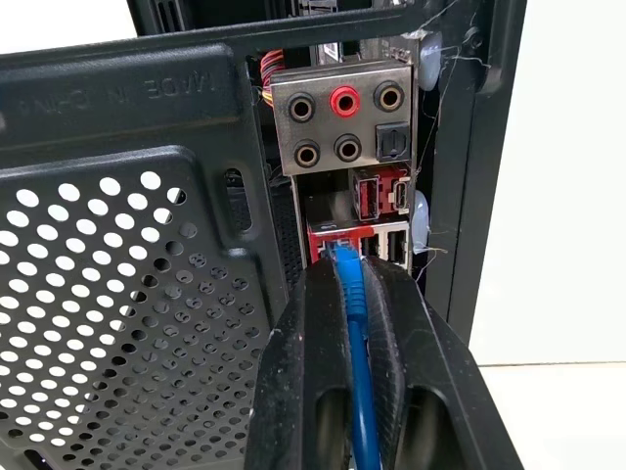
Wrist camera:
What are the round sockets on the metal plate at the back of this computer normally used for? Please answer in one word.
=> Audio
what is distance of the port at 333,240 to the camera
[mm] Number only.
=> 122
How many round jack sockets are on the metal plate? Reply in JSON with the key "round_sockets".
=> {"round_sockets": 5}
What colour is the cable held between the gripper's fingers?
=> The cable is blue.
